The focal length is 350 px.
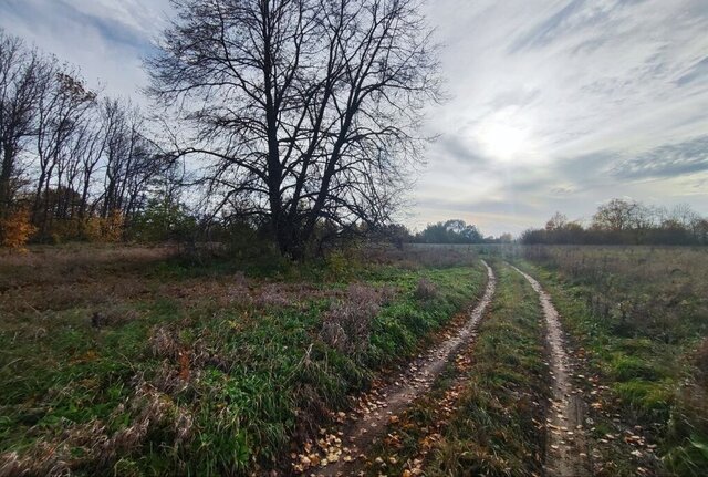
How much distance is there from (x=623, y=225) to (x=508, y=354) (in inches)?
3137

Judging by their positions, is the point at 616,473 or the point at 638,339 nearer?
the point at 616,473

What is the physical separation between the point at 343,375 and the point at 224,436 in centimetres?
256

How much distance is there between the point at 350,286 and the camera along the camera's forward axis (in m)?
12.5

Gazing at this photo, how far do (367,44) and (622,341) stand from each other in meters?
16.5

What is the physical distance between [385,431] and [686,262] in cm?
2339

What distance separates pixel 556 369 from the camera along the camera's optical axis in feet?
24.7

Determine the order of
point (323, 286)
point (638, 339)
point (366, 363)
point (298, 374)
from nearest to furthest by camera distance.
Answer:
point (298, 374) → point (366, 363) → point (638, 339) → point (323, 286)

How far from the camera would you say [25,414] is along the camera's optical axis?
12.9ft

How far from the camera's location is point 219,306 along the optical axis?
27.9 feet

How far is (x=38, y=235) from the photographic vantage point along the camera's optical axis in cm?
3381

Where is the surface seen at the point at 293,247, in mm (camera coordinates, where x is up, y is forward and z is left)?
(-439, 17219, 2990)

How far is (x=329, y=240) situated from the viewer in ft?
57.2

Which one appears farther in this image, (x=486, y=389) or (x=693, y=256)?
(x=693, y=256)

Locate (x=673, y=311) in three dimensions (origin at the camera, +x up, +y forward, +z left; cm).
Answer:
(-213, 1014, -932)

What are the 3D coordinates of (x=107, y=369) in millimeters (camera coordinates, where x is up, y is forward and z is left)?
(-1833, 4875, 3456)

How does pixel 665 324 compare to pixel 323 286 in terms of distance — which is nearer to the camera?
pixel 665 324

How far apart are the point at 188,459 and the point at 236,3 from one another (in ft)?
56.3

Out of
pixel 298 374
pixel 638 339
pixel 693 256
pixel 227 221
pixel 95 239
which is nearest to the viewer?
pixel 298 374

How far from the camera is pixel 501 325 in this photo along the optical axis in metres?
9.91

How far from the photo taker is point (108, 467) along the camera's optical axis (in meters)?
3.51

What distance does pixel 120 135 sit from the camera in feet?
137

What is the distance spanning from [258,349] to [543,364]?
603 centimetres
